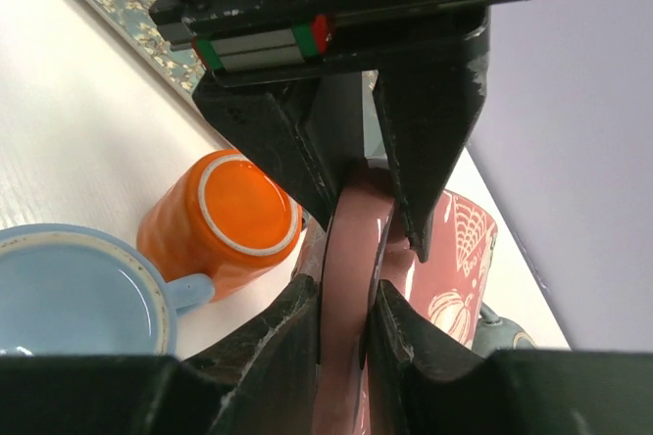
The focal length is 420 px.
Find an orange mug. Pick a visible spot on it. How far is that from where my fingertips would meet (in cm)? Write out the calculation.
Where the fingertips would meet: pixel (342, 285), depth ≈ 14.9 cm
Orange mug: pixel (222, 225), depth ≈ 24.7 cm
Forward = object depth − fingertip depth = 24.7 − 14.9 = 9.8 cm
Right of the fingertips ≈ -7.2 cm
Down from the fingertips ≈ -2.2 cm
Straight-line distance = √(forward² + right² + down²) = √(9.8² + (-7.2)² + (-2.2)²) = 12.4 cm
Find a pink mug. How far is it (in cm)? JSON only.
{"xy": [440, 284], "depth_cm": 15.7}
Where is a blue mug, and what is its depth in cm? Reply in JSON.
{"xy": [51, 289], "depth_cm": 18.3}
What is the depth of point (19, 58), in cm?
28.6
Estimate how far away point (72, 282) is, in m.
0.19
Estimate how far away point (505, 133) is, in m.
0.65
